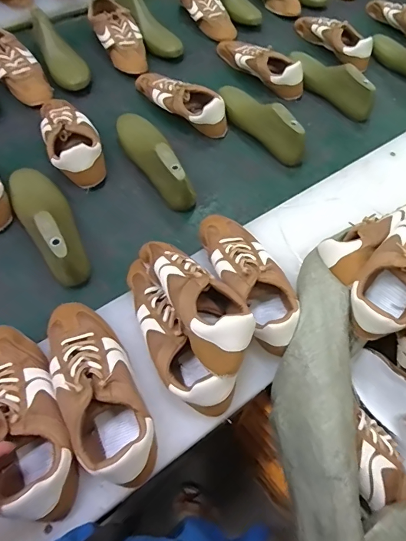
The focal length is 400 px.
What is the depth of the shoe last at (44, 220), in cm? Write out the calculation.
Edge pixels: (18, 169), (87, 282)
Physical size ≈ 22.7 cm
Size in the image = sqrt((87 - 18)^2 + (282 - 169)^2) = 132 px
Distance = focal length * physical size / size in the image = 400 * 22.7 / 132 = 68.8 cm
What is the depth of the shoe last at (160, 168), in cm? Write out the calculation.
Edge pixels: (119, 115), (194, 206)
Physical size ≈ 23.1 cm
Size in the image = sqrt((194 - 119)^2 + (206 - 115)^2) = 118 px
Distance = focal length * physical size / size in the image = 400 * 23.1 / 118 = 78.3 cm
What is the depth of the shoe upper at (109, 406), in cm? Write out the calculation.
Edge pixels: (67, 303), (131, 487)
Physical size ≈ 25.0 cm
Size in the image = sqrt((131 - 67)^2 + (487 - 303)^2) = 195 px
Distance = focal length * physical size / size in the image = 400 * 25.0 / 195 = 51.3 cm
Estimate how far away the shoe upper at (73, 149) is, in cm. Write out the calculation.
Edge pixels: (59, 99), (87, 189)
Physical size ≈ 18.9 cm
Size in the image = sqrt((87 - 59)^2 + (189 - 99)^2) = 94 px
Distance = focal length * physical size / size in the image = 400 * 18.9 / 94 = 80.4 cm
